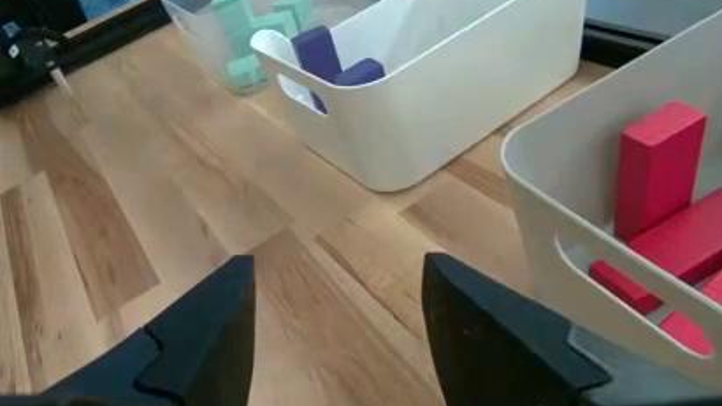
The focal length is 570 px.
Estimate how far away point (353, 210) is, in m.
0.347
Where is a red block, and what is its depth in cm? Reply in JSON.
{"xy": [661, 139], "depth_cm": 22.4}
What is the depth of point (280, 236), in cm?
34.9
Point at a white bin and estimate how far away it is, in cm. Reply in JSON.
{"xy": [469, 36], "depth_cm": 31.1}
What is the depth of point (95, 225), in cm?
42.0
